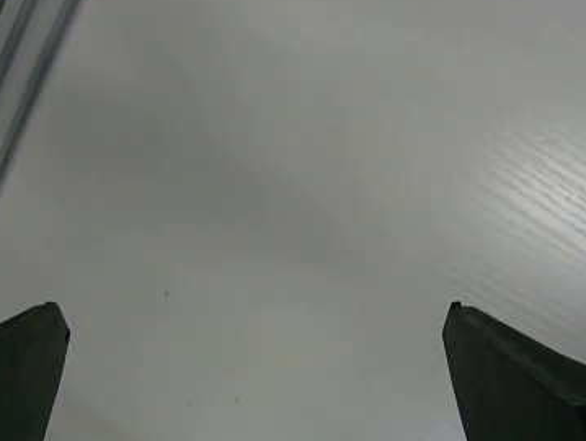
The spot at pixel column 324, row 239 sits 32.8 centimetres from the camera.
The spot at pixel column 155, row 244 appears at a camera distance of 34.3 centimetres.
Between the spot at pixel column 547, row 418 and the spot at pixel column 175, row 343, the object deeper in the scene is the spot at pixel column 175, row 343.
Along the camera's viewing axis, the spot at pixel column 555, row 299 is 31.5 centimetres out.
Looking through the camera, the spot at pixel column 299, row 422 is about 34.6 centimetres away.
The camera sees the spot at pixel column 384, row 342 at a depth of 33.2 centimetres.
